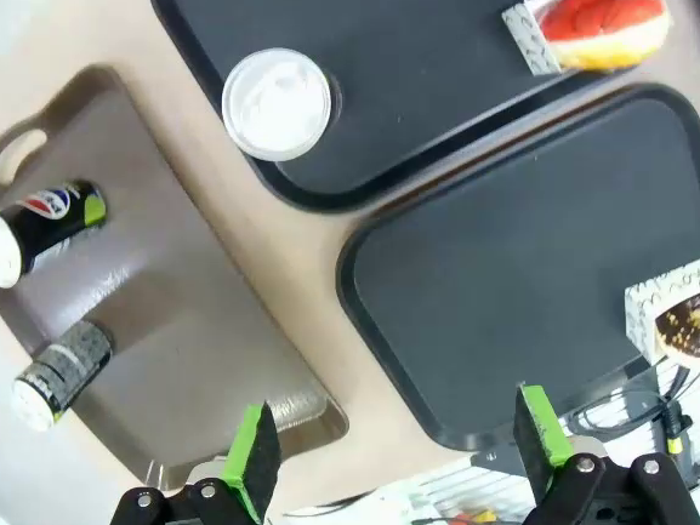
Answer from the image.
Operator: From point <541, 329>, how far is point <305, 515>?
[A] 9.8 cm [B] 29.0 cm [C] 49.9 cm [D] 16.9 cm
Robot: C
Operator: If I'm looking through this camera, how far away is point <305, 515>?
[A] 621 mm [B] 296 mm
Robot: A
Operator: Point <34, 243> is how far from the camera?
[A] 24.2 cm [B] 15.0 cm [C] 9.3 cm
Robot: A
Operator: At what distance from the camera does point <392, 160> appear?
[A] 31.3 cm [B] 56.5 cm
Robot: A
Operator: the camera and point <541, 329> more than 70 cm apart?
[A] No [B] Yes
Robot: A
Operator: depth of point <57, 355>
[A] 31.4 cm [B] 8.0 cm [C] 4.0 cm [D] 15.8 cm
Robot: A
